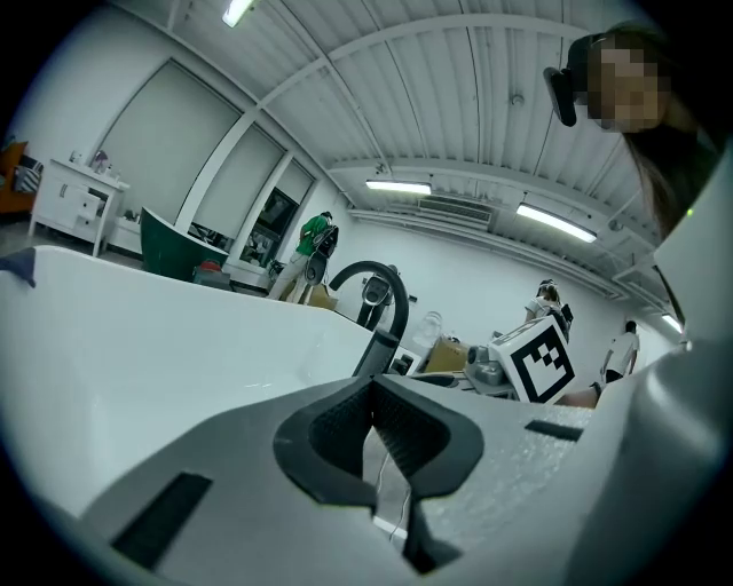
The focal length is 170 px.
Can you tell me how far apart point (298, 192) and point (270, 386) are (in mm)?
3643

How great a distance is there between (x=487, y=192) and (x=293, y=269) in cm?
320.3

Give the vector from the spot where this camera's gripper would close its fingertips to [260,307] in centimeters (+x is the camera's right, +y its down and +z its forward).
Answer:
(-54.4, 2.7, 67.1)

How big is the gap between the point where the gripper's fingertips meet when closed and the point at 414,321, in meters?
3.565

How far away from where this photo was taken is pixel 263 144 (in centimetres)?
219.7

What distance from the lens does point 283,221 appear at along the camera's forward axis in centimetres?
322.0

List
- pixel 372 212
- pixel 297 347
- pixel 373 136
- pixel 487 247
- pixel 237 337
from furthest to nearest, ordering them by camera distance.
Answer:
pixel 372 212
pixel 487 247
pixel 373 136
pixel 297 347
pixel 237 337

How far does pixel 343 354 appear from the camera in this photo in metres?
1.125

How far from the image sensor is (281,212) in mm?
3096

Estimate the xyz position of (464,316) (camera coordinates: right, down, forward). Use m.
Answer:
(1.886, 0.493, 3.113)

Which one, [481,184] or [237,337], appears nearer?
[237,337]

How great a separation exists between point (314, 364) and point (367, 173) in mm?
3467

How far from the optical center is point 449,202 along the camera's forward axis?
2.717m

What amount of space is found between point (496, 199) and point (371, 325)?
9.391 ft

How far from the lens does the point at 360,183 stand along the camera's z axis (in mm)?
3476

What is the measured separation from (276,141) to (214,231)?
1934 millimetres

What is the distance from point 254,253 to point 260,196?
1082mm

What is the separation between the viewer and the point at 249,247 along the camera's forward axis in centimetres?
282.8

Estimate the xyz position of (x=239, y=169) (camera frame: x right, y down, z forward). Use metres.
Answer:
(-2.105, -2.004, 2.106)

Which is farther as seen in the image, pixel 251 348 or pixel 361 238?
pixel 361 238

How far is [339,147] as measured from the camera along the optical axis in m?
2.569

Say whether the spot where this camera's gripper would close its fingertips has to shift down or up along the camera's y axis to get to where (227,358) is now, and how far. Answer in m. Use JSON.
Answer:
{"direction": "down", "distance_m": 0.262}

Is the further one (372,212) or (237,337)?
(372,212)

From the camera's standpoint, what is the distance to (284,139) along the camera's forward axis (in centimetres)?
232.0

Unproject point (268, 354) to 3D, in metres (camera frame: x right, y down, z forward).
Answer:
(-0.553, 0.351, 0.855)

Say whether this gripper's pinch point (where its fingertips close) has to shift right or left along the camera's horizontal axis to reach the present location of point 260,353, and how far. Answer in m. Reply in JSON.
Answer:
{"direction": "left", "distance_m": 0.581}

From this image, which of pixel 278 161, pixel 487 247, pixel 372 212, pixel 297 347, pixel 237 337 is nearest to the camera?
pixel 237 337
